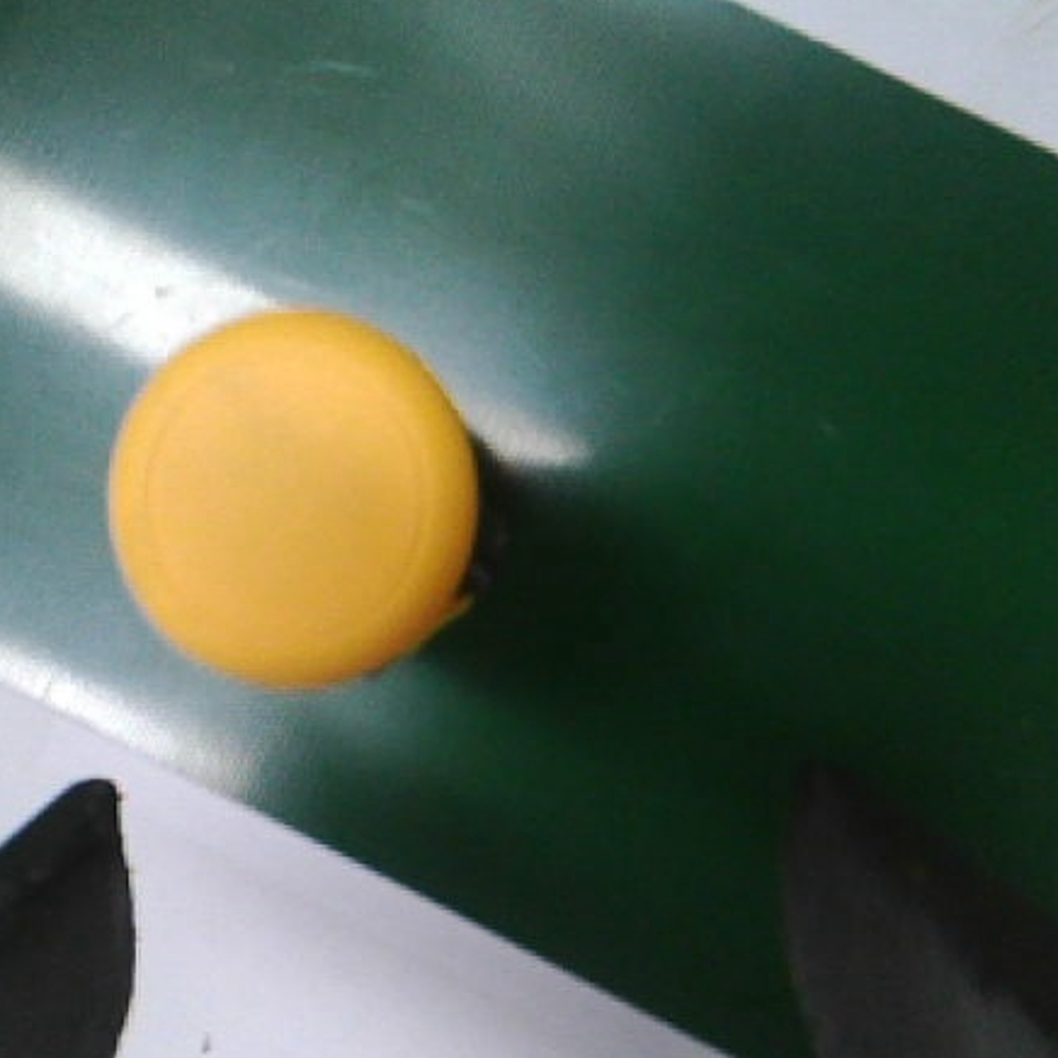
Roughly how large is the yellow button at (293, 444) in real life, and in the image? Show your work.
Actual size ≈ 3.5 cm
Opposite edges: (293, 311), (293, 685)
Size in the image = 685 − 311 = 374 px
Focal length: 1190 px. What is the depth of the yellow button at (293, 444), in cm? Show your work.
Distance from the camera = focal length × actual size / size in the image = 1190 × 3.5 / 374 = 11.1 cm
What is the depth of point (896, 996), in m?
0.091
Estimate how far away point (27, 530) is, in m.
0.198
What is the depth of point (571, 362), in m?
0.193
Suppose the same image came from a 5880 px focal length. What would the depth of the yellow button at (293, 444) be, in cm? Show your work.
Distance from the camera = focal length × actual size / size in the image = 5880 × 3.5 / 374 = 55.0 cm
